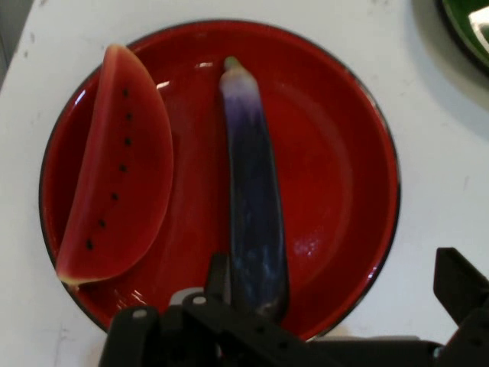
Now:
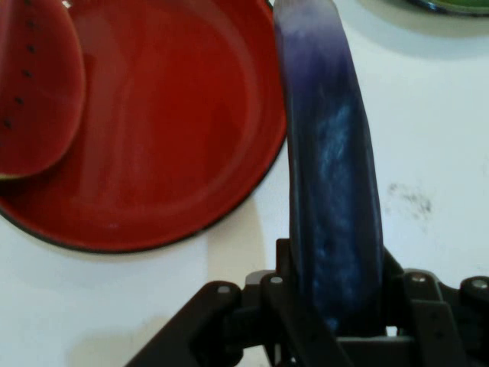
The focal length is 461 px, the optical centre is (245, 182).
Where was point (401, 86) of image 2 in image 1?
out of view
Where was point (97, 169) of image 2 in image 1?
[181, 259]
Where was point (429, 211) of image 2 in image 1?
out of view
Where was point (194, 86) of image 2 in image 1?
[284, 173]
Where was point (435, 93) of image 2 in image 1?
out of view
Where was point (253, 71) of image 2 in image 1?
[348, 160]
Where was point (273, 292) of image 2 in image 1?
on the gripper
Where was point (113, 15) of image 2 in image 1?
[202, 97]
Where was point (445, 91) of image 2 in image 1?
out of view
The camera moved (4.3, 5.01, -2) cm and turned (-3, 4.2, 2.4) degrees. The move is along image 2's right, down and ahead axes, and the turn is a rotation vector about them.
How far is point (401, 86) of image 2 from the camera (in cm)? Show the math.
Same point in image 1: out of view, so can't triangulate
Depth ≈ 36.5 cm
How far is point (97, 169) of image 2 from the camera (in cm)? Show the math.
Same point in image 1: (181, 259)
Lens distortion: small
Without the rotation = (181, 259) rotated by (3, -4.2, -2.4) degrees = (150, 239)
Parallax in y = 239 - 169 = 70 px
Pixels from centre = 239 - 182 = 57 px
Depth = (focal length × move down - pixels from centre × move ahead) / parallax = (461 × 5.01 - 57 × (-2)) / 70 = (2309.61 - (-114)) / 70 = 2423.61 / 70 = 34.6 cm
